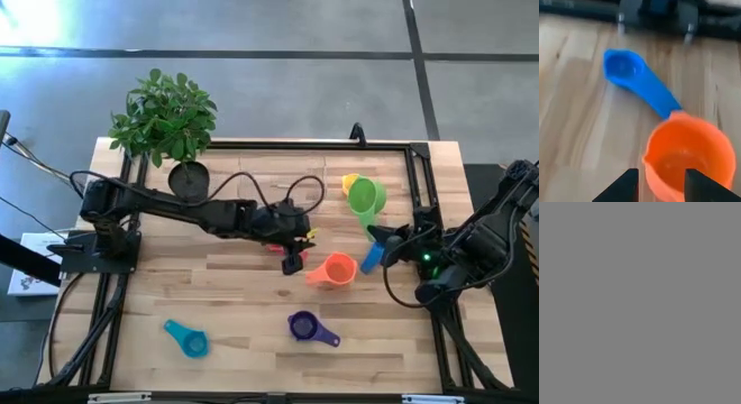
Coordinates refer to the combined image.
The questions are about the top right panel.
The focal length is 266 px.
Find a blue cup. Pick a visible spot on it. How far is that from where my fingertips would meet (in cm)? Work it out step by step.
Where the fingertips would meet: at (665, 182), depth ≈ 11.0 cm
Blue cup: at (639, 77), depth ≈ 34.3 cm
Ahead = object depth − fingertip depth = 34.3 − 11.0 = 23.3 cm
Right of the fingertips ≈ -1.2 cm
Down from the fingertips ≈ -9.5 cm
Distance = √(ahead² + right² + down²) = √(23.3² + (-1.2)² + (-9.5)²) = 25.2 cm
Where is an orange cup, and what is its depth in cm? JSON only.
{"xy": [692, 161], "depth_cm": 30.2}
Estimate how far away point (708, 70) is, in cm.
39.5
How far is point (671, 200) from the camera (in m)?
0.257
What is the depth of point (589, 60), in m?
0.385
